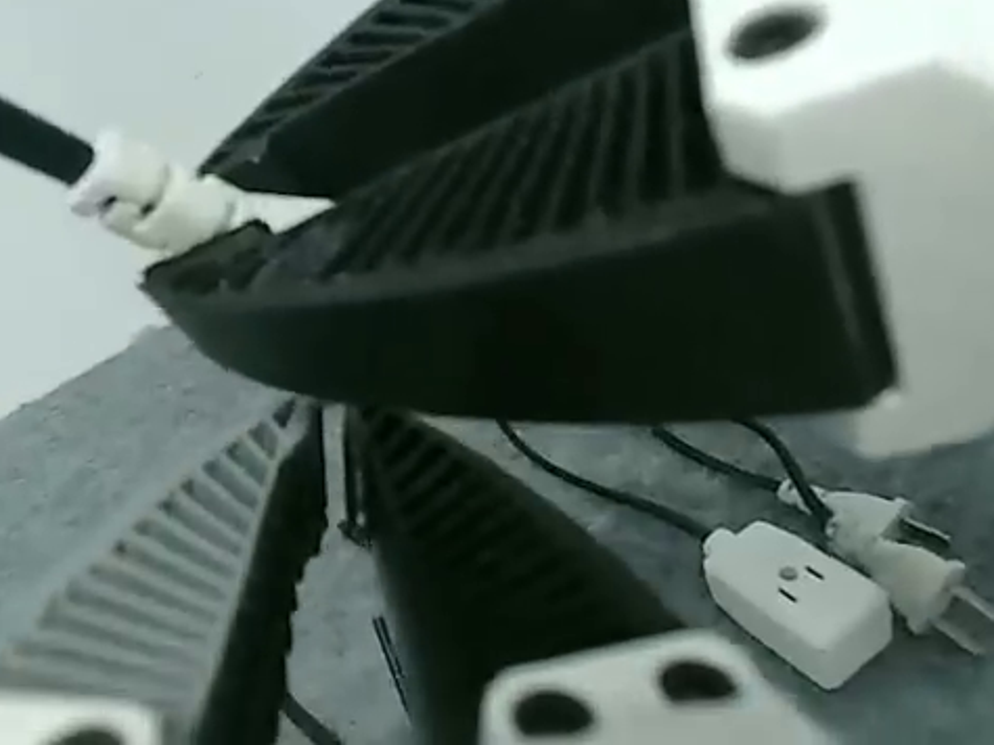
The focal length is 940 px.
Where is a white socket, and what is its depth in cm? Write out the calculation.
Pixel: (789, 599)
Opposite edges: (758, 642), (825, 553)
Apparent size = √((825 - 758)² + (642 - 553)²) = 111 px
Real size ≈ 3.4 cm
Distance = focal length · real size / apparent size = 940 · 3.4 / 111 = 28.8 cm
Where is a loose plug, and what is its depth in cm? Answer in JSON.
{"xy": [921, 589], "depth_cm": 28.8}
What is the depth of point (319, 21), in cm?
58.8
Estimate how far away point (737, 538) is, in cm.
31.3
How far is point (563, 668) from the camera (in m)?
0.071
